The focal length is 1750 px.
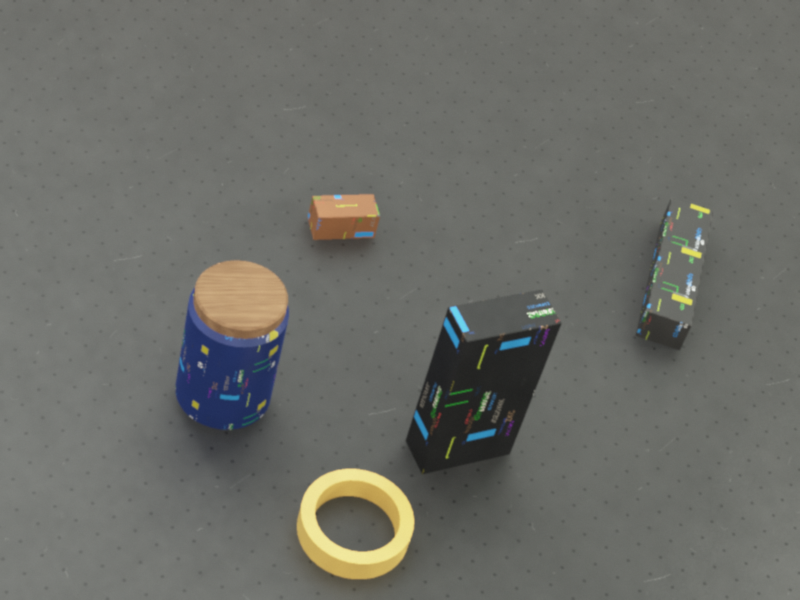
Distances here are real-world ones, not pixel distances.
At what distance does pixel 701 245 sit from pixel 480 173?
0.823 feet

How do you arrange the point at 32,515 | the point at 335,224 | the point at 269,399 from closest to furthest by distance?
the point at 32,515
the point at 269,399
the point at 335,224

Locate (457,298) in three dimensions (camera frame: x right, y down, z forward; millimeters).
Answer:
(58, -2, 1767)

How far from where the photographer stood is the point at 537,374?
1.556 metres

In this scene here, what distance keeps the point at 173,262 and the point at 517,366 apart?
0.390 metres

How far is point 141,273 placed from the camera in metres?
1.707

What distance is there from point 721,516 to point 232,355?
1.607ft

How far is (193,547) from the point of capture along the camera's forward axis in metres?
1.508

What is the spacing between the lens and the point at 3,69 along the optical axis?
1.863 metres

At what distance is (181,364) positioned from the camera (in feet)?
5.160

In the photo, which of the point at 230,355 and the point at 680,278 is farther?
the point at 680,278

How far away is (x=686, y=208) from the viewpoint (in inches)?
73.44

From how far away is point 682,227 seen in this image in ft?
6.050

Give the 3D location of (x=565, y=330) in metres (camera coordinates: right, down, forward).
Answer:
(0.167, 0.031, 1.766)

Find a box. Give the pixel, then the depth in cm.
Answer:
(343, 217), 176.7 cm

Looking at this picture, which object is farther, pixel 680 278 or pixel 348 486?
pixel 680 278

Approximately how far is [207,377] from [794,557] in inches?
22.40

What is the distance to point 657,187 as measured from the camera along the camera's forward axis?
6.365 feet
